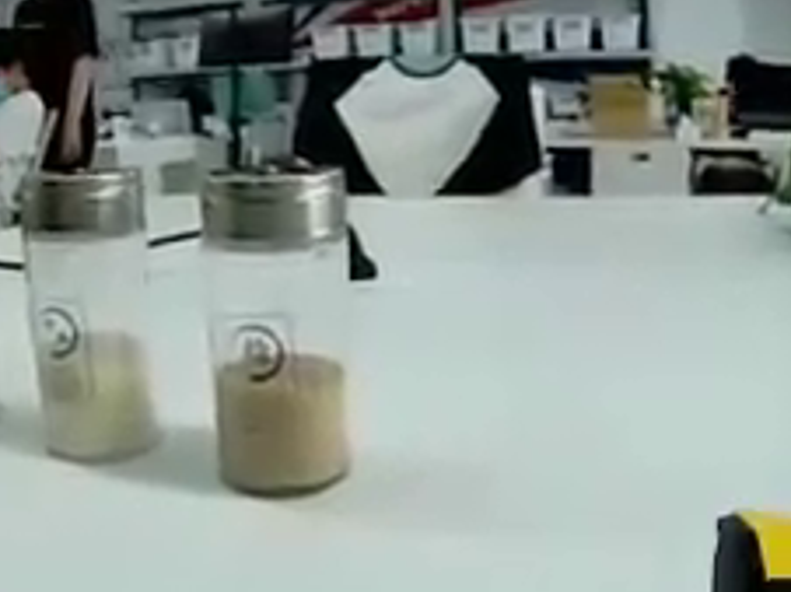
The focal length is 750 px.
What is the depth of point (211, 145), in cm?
442.5
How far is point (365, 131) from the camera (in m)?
1.363
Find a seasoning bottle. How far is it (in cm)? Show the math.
Location: (278, 285)
Endpoints: (211, 334), (348, 334)
Span in pixels = 348 - 211 = 137 px
Actual span ≈ 5.2 cm
Distance = focal length · actual span / span in pixels = 750 · 5.2 / 137 = 28.5 cm
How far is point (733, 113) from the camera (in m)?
2.669
